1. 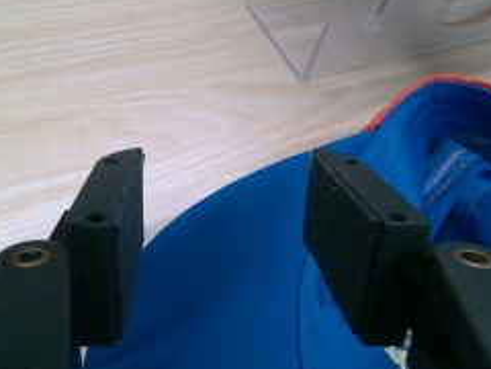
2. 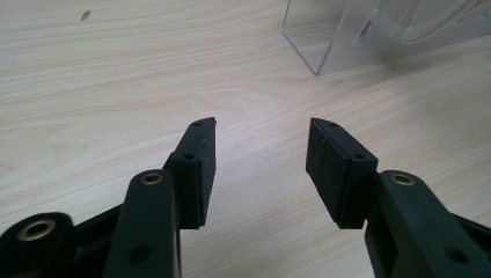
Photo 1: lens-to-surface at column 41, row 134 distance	178 millimeters
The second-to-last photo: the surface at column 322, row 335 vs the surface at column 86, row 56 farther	the surface at column 86, row 56
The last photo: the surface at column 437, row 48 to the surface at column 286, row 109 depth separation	67 millimeters
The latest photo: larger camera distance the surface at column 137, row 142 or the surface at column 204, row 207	the surface at column 137, row 142
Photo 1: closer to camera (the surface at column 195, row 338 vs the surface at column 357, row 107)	the surface at column 195, row 338
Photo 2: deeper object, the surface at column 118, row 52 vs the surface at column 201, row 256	the surface at column 118, row 52
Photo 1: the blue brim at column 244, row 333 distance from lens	145 millimeters
